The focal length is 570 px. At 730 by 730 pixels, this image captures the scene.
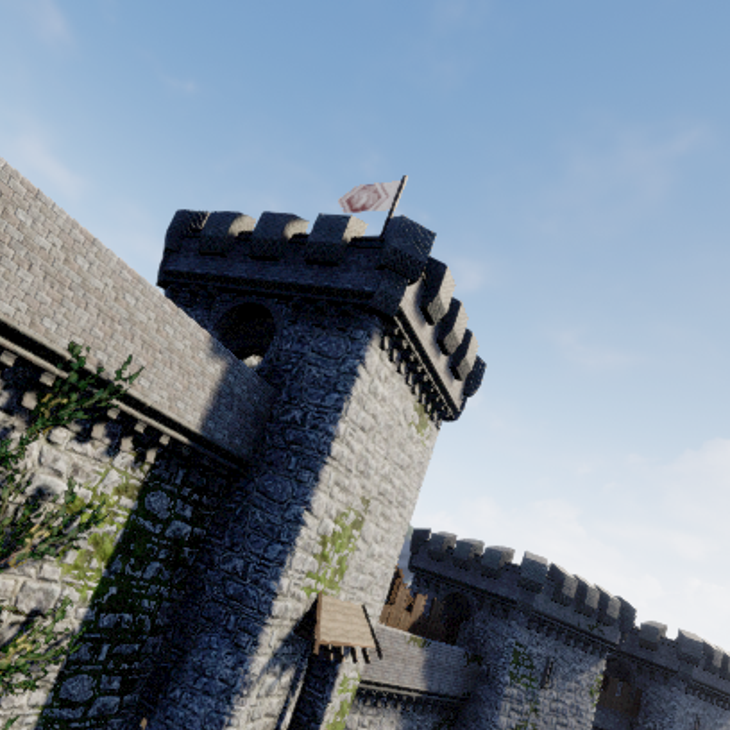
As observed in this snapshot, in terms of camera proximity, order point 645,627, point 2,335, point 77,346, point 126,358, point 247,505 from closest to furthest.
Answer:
point 2,335, point 77,346, point 126,358, point 247,505, point 645,627

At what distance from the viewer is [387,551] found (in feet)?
77.4

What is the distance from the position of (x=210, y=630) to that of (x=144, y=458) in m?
5.76

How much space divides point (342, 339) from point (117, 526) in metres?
9.07

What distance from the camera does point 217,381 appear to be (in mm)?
16029

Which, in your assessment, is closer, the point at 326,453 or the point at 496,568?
the point at 326,453

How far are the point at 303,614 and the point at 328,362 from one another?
8099mm

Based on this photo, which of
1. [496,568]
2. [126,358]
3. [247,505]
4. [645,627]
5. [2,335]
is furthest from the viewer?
[645,627]

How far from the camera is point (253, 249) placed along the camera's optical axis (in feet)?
69.4

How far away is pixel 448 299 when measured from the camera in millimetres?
21723

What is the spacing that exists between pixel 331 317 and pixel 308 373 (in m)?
2.12

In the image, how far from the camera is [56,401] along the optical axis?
11640 mm

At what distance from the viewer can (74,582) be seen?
13127mm

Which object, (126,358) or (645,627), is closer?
(126,358)

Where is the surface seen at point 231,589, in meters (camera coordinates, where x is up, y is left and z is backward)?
(-6.71, 4.00, -16.49)

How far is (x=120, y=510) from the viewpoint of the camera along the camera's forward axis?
46.4 ft

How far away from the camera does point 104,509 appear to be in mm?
13642

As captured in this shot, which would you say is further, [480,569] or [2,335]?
[480,569]

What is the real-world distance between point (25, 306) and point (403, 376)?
14.0 metres

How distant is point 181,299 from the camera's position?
74.0 feet

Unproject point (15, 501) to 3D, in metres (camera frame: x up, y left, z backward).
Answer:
(-2.95, 7.54, -11.40)

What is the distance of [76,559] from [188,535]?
4.05m

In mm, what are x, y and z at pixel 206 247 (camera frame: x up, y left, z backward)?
(4608, 6309, -22144)
